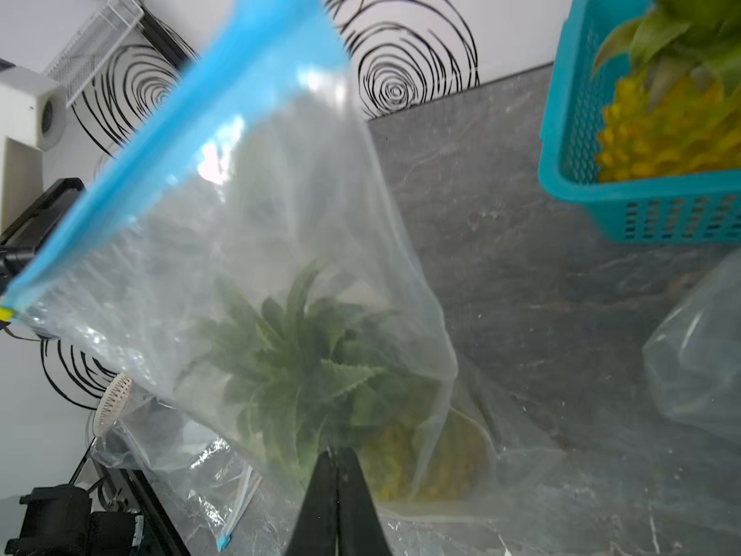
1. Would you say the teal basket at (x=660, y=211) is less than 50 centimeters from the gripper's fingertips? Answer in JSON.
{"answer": true}
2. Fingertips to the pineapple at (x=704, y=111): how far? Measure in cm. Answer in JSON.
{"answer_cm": 26.4}
